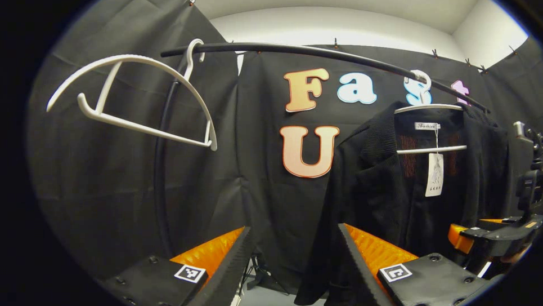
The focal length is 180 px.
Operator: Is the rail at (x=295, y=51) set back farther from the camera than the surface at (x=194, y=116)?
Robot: nope
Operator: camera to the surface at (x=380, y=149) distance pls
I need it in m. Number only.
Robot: 0.288
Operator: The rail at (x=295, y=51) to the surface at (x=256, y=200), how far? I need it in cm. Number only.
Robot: 100.2
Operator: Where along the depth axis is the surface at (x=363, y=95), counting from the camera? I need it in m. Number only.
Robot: 0.908
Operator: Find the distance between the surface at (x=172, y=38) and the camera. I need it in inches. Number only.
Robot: 21.1
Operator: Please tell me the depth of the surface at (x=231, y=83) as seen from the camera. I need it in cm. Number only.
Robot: 110.4
